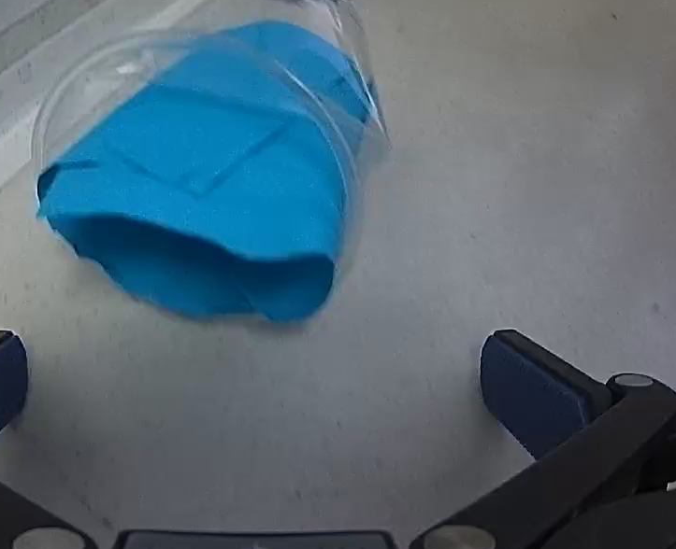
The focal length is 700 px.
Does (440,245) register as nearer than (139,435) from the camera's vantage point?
No

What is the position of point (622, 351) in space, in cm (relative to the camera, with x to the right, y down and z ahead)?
(7.1, 2.1, 16.3)

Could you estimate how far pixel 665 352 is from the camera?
164 millimetres

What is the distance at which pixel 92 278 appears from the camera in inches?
6.39

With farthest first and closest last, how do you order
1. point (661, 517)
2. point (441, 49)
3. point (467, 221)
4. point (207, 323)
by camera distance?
1. point (441, 49)
2. point (467, 221)
3. point (207, 323)
4. point (661, 517)

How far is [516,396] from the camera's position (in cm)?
12.6

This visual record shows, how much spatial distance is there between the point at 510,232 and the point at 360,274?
0.148ft

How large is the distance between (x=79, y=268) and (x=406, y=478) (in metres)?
0.093

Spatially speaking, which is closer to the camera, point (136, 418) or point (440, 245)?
point (136, 418)

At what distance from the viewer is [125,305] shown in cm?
15.8

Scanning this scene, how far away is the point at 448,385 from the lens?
6.06 inches

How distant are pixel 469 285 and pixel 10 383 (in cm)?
11.0

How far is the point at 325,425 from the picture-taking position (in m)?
0.145

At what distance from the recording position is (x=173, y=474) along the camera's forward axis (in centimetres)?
13.4

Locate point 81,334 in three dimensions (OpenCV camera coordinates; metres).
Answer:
(-0.058, 0.015, 0.152)

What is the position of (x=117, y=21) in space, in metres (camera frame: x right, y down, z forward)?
(-0.076, -0.088, 0.220)

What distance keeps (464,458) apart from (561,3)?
0.697 ft

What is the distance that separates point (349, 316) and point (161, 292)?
44mm

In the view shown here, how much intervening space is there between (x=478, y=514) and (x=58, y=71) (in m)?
0.192

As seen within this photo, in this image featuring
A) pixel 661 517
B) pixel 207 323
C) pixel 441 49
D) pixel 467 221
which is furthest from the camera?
pixel 441 49

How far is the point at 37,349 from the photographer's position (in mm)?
148

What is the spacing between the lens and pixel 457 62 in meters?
0.235
